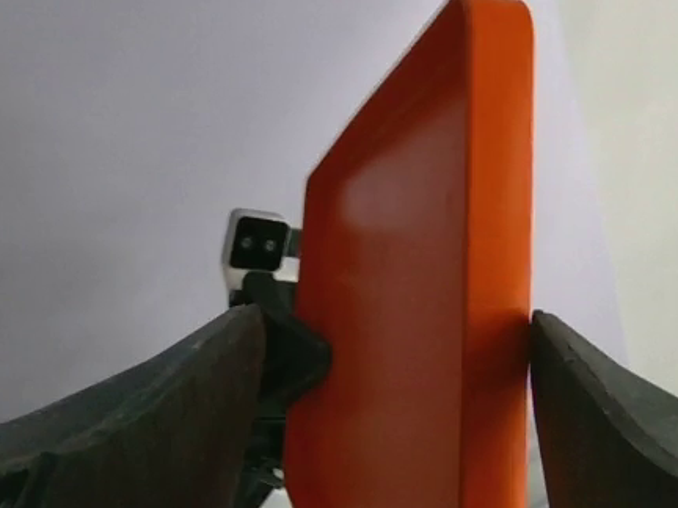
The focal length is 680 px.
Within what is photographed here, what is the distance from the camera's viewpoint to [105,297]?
839mm

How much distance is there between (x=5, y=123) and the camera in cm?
76.6

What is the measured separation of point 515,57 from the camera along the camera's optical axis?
0.162 m

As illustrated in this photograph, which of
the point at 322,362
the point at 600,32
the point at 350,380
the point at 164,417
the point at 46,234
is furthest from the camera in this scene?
the point at 600,32

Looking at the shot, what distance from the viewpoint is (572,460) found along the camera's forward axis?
0.106 m

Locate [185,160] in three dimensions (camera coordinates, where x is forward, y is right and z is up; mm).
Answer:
(808, -173, 108)

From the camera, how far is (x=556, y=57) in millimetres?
893

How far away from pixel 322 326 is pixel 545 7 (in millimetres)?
644

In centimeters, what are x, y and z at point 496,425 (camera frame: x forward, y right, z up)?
(15.9, 3.8, -4.1)

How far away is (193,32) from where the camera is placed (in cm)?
77.0

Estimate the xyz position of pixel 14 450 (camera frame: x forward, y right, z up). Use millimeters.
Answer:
(76, -34, -21)

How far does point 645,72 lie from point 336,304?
0.792 metres

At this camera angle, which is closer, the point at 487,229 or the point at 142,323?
the point at 487,229

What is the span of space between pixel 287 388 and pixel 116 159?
474 millimetres

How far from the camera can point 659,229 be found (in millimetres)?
1049

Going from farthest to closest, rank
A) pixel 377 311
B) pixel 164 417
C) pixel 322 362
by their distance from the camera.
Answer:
pixel 322 362 → pixel 377 311 → pixel 164 417

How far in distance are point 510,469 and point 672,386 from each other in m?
1.191

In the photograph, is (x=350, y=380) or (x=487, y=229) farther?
(x=350, y=380)

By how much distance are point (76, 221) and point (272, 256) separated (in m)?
0.372

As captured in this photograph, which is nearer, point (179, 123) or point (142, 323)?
point (179, 123)

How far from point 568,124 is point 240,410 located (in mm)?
898

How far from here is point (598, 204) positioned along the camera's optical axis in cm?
99.8

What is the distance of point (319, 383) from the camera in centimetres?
39.3
